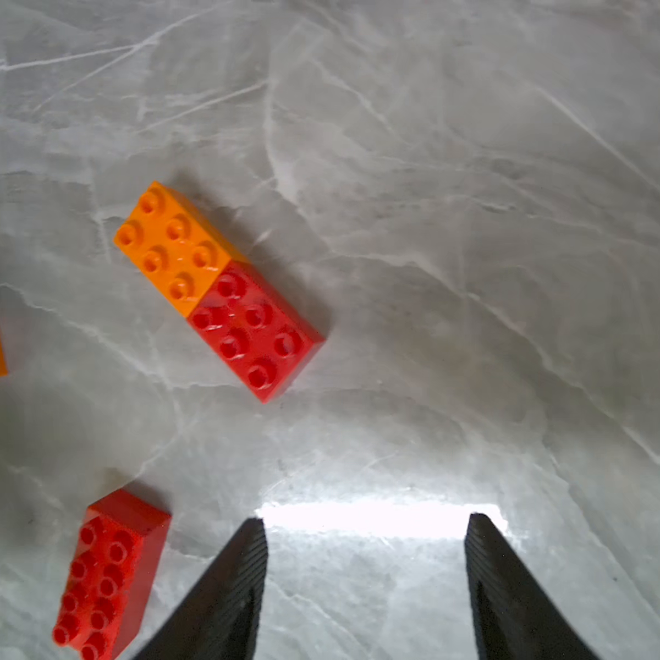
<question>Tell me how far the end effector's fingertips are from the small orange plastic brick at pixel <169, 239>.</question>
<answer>~0.130 meters</answer>
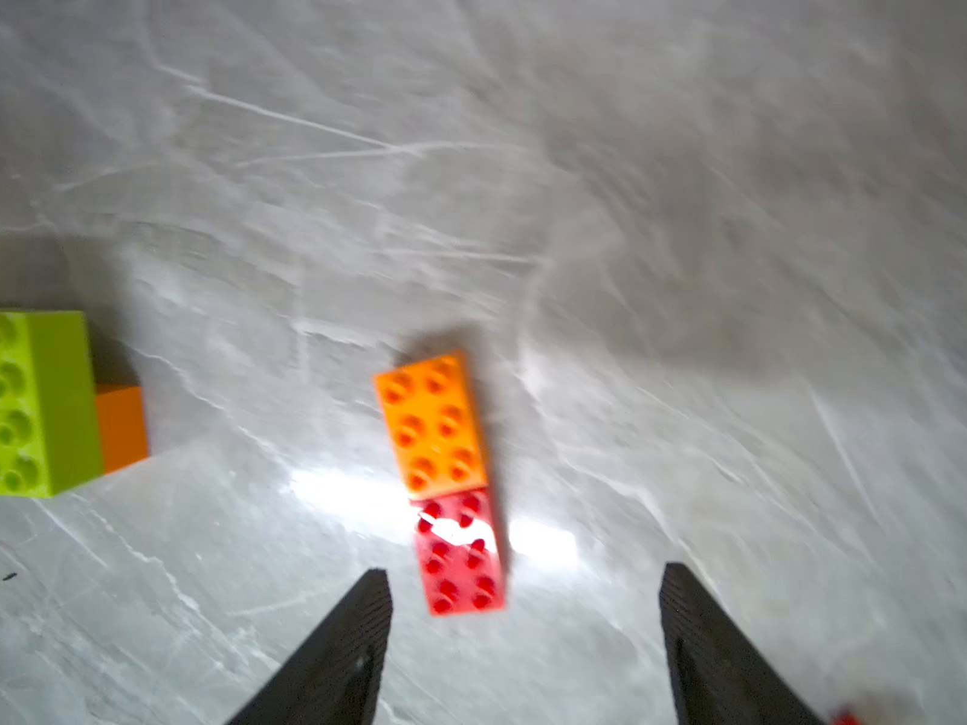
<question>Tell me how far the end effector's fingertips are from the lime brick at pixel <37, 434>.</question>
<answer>~0.182 meters</answer>
